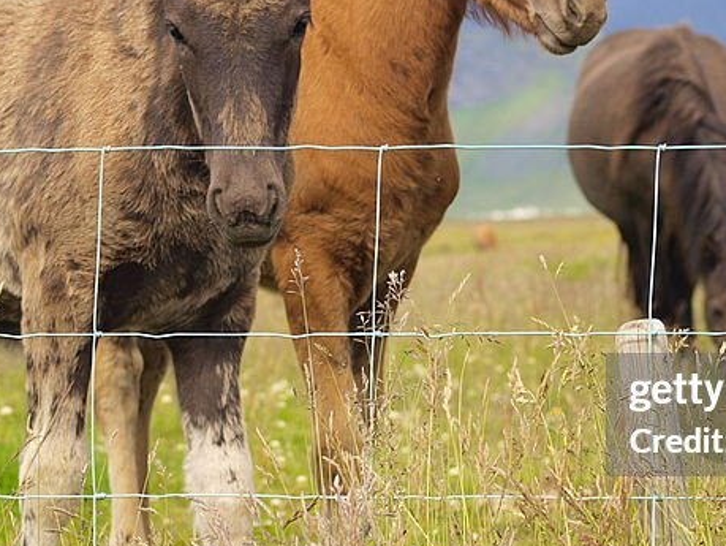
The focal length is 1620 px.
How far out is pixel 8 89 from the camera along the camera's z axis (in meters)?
5.52

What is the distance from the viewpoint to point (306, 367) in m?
5.75

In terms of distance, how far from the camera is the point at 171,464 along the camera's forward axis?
8.51m

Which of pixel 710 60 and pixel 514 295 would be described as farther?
pixel 514 295

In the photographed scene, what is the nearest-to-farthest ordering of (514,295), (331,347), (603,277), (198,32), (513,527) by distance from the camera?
1. (513,527)
2. (198,32)
3. (331,347)
4. (514,295)
5. (603,277)

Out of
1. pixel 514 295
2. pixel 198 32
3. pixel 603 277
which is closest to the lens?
pixel 198 32

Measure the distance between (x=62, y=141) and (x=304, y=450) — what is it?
367cm

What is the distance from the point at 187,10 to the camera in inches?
185

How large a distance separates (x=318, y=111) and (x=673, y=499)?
2434mm

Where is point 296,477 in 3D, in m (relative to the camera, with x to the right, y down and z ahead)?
(-0.31, 0.97, 7.78)

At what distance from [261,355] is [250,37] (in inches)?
259

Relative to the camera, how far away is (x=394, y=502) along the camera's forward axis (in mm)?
3807

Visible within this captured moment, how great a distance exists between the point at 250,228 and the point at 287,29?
641 mm

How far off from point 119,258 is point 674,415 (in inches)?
70.8

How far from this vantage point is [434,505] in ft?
12.9

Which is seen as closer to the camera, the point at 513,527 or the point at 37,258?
the point at 513,527

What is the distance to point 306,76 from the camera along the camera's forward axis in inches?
237

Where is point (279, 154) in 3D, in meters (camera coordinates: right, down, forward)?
(-0.24, -0.34, 4.63)

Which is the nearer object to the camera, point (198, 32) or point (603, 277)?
point (198, 32)

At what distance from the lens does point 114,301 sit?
199 inches

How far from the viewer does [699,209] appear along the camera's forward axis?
1076cm

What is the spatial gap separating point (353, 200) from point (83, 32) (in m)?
1.09

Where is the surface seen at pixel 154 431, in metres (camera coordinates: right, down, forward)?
(-1.19, 0.90, 9.37)
